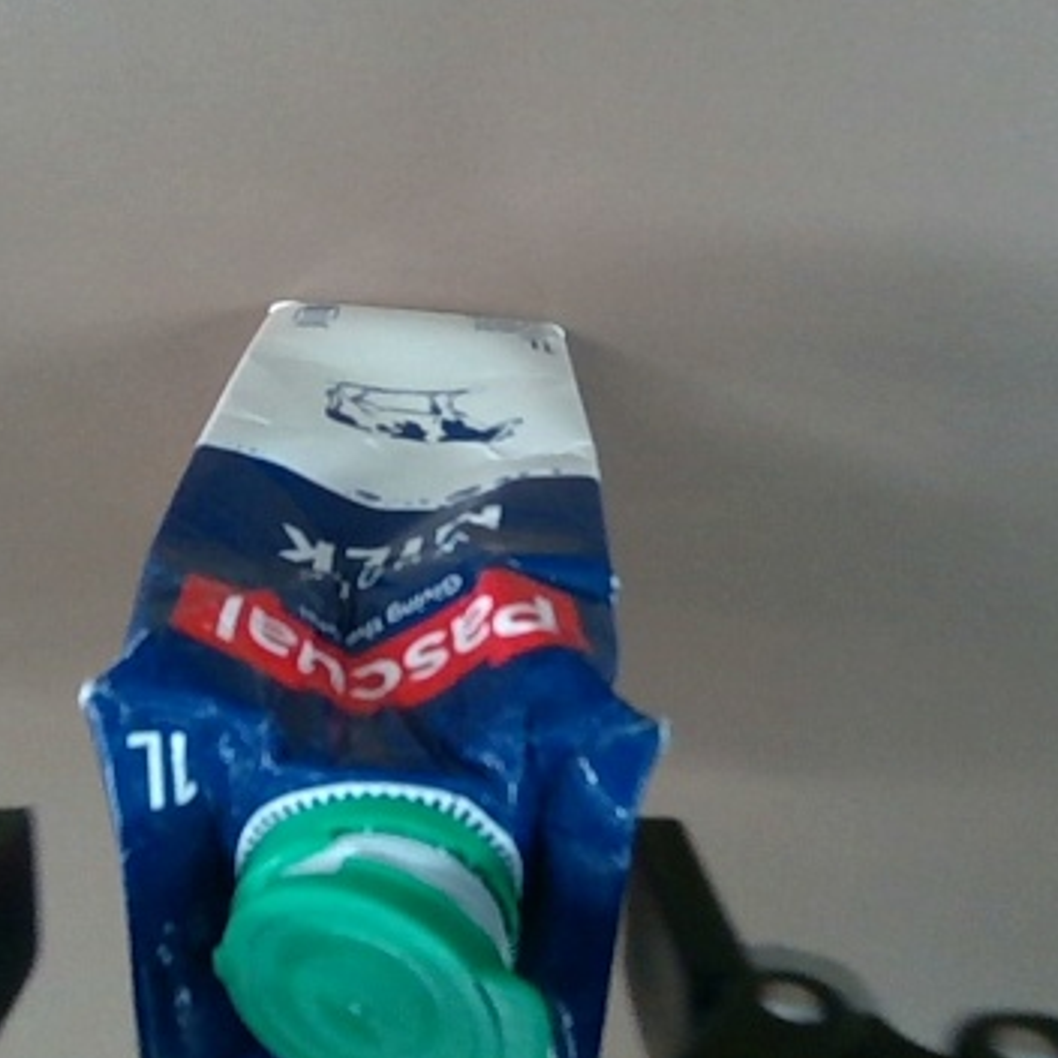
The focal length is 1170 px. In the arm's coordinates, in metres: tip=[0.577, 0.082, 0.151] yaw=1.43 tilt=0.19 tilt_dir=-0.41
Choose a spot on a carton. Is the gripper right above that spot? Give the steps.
Carton: pixel (380, 671)
Spot straight below the gripper: (339, 857)
Error right in the image ≈ 0.007 m
Error up in the image ≈ 0.036 m
Image right, in the arm's axes = (cos(yaw), sin(yaw)) = (cos(1.43), sin(1.43)) = (0.140, 0.990)
Image up, in the arm's axes = (-sin(yaw), cos(yaw)) = (-0.990, 0.140)
Move = error right * image right + error up * image up = 0.007 * (0.140, 0.990) + 0.036 * (-0.990, 0.140) = (-0.035, 0.012) m
New position = tip + move = (0.577, 0.082) + (-0.035, 0.012) = (0.542, 0.094) m
Length of the move = sqrt((-0.035)^2 + 0.012^2) = 0.037 m
Lined up (within 0.02 m)? 0.037 >= 0.02, so no
